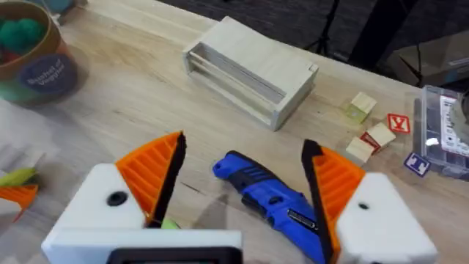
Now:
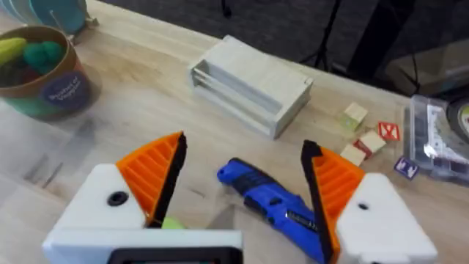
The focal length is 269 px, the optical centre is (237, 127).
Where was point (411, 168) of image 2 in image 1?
[422, 164]
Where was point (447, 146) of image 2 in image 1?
[461, 141]
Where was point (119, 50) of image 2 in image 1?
[109, 32]
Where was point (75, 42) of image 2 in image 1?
[61, 22]
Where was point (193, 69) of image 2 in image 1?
[189, 52]
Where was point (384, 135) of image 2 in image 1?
[393, 128]
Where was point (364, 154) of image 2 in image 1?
[372, 148]
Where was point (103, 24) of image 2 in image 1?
[92, 3]
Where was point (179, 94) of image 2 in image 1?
[173, 81]
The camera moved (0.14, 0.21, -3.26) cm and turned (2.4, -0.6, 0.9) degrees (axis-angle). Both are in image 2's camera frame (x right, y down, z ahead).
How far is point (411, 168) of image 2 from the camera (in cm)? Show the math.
Match in image 1: (422, 164)
Lens distortion: small
Corrected for the turn = (422, 164) rotated by (-2.4, 0.6, -0.9) degrees = (428, 173)
Parallax in x = 428 - 411 = 17 px
Pixels from centre = 428 - 237 = 191 px
Depth = (focal length * move right - pixels from centre * move ahead) / parallax = (269 * 0.14 - 191 * (-3.26)) / 17 = (37.66 - (-622.66)) / 17 = 660.32 / 17 = 38.8 cm
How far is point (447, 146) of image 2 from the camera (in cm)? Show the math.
Match in image 1: (461, 141)
Lens distortion: small
Corrected for the turn = (461, 141) rotated by (-2.4, 0.6, -0.9) degrees = (467, 149)
Parallax in x = 467 - 447 = 20 px
Pixels from centre = 467 - 237 = 230 px
Depth = (focal length * move right - pixels from centre * move ahead) / parallax = (269 * 0.14 - 230 * (-3.26)) / 20 = (37.66 - (-749.8)) / 20 = 787.46 / 20 = 39.4 cm
